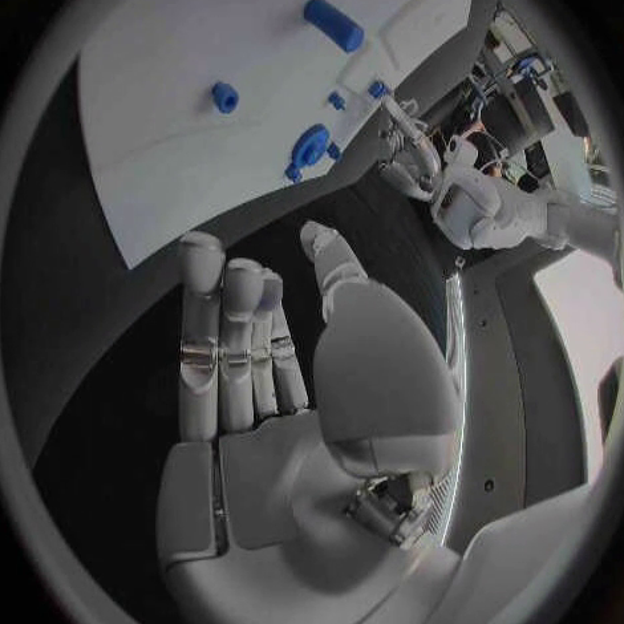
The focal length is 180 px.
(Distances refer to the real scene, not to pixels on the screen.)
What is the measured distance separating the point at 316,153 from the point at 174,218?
18.9 centimetres

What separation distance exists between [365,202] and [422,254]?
3.618ft

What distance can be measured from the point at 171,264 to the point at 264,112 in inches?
7.47

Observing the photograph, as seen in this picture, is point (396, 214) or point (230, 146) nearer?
point (230, 146)

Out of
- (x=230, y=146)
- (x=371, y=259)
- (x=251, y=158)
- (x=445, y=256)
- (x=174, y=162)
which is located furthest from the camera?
(x=445, y=256)

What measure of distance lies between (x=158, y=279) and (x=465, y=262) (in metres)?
3.258

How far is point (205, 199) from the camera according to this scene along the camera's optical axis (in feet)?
0.504

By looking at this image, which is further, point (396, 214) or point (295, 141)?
point (396, 214)

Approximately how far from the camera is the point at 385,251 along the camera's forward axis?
138.6 cm

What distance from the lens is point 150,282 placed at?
0.574 ft

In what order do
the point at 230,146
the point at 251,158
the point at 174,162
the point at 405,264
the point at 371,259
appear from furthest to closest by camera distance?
the point at 405,264 > the point at 371,259 > the point at 251,158 > the point at 230,146 > the point at 174,162

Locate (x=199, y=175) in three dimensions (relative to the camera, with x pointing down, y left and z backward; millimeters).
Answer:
(-97, 100, -123)

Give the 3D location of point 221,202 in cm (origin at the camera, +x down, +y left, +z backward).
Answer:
(-10.4, 10.8, -18.1)

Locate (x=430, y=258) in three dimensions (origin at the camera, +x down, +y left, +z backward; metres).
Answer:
(-0.583, -1.622, -2.093)

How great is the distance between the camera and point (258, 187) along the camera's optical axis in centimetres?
21.8

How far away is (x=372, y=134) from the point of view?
1.153ft

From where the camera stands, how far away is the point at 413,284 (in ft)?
5.301

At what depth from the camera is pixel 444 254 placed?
87.30 inches

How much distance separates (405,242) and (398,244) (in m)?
0.187

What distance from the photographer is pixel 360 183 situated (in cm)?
133.2

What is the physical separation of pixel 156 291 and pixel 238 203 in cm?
15.8

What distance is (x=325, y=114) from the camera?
17.5cm

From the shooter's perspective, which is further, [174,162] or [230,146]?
[230,146]
